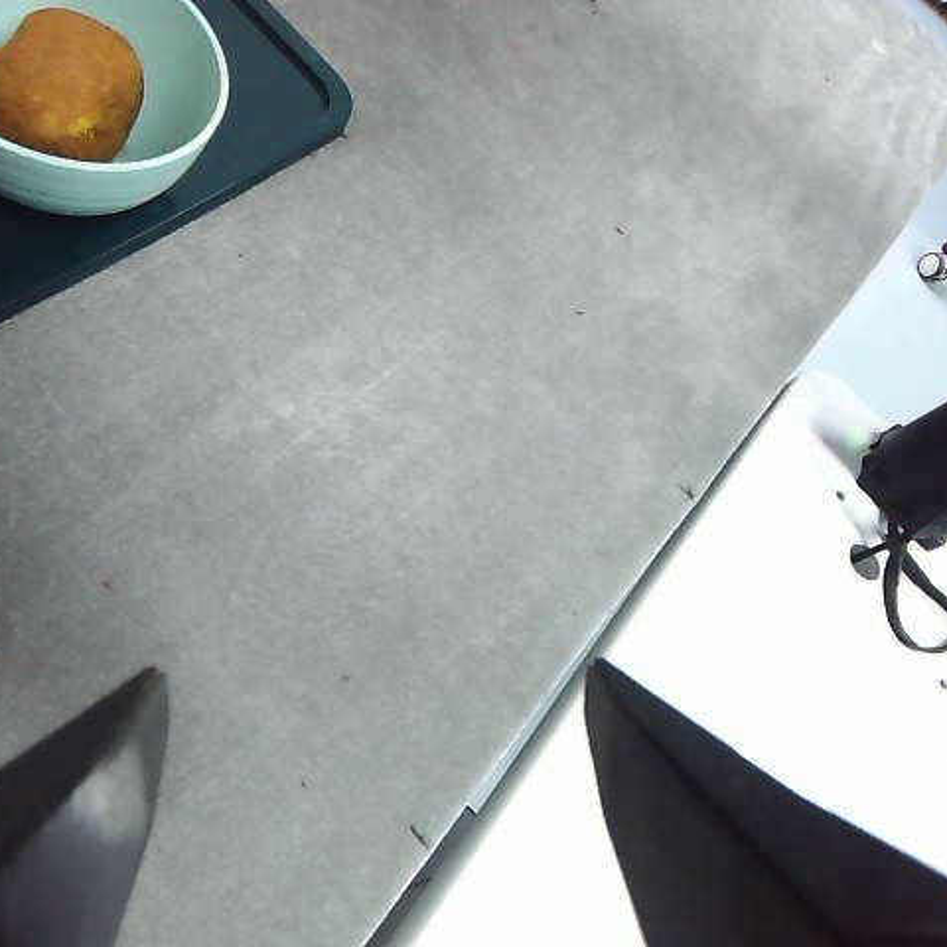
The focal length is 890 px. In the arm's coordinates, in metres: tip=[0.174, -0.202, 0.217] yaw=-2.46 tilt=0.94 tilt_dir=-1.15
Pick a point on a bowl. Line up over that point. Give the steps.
Bowl: pixel (198, 109)
Where the gripper would land: (174, 870)
Error right in the picture ≈ -0.032 m, ignoring height (the point only appears right of the landing spot because of the viewpoint)
Error up in the picture ≈ 0.273 m
Picture right, in the arm's axes = (cos(yaw), sin(yaw)) = (cos(-2.46), sin(-2.46)) = (-0.777, -0.630)
Picture up, in the arm's axes = (-sin(yaw), cos(yaw)) = (0.630, -0.777)
Move = error right · picture right + error up · picture up = -0.032 · (-0.777, -0.630) + 0.273 · (0.630, -0.777) = (0.197, -0.192) m
Goal = tip + move = (0.174, -0.202) + (0.197, -0.192) = (0.371, -0.394) m
Distance to move = √(0.197² + (-0.192)²) = 0.275 m
Lined up already (within 0.02 m)? 0.275 ≥ 0.02, so no
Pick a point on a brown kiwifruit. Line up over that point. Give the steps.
Brown kiwifruit: pixel (58, 81)
Where the gripper would land: (174, 870)
Error right in the picture ≈ -0.083 m
Error up in the picture ≈ 0.257 m
Picture right, in the arm's axes = (cos(yaw), sin(yaw)) = (cos(-2.46), sin(-2.46)) = (-0.777, -0.630)
Picture up, in the arm's axes = (-sin(yaw), cos(yaw)) = (0.630, -0.777)
Move = error right · picture right + error up · picture up = -0.083 · (-0.777, -0.630) + 0.257 · (0.630, -0.777) = (0.226, -0.147) m
Goal = tip + move = (0.174, -0.202) + (0.226, -0.147) = (0.400, -0.349) m
Distance to move = √(0.226² + (-0.147)²) = 0.270 m
Lined up already (within 0.02 m)? 0.270 ≥ 0.02, so no
